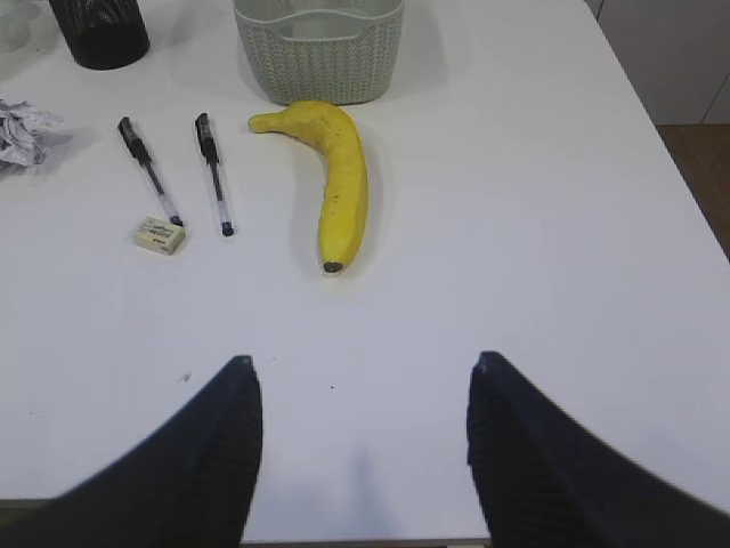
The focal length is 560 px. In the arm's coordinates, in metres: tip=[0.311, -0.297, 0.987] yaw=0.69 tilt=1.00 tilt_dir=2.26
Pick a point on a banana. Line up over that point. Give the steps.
Banana: at (339, 182)
Spot straight below the gripper: (355, 521)
Offset right in the image ≈ -0.011 m
Offset up in the image ≈ 0.231 m
Image right, in the arm's axes = (cos(yaw), sin(yaw)) = (cos(0.69), sin(0.69)) = (0.771, 0.637)
Image up, in the arm's axes = (-sin(yaw), cos(yaw)) = (-0.637, 0.771)
Move = offset right × image right + offset up × image up = -0.011 × (0.771, 0.637) + 0.231 × (-0.637, 0.771) = (-0.156, 0.171) m
Target = tip + move = (0.311, -0.297) + (-0.156, 0.171) = (0.155, -0.126) m
Distance to move = √((-0.156)² + 0.171²) = 0.231 m
Already lined up (within 0.02 m)? 0.231 ≥ 0.02, so no
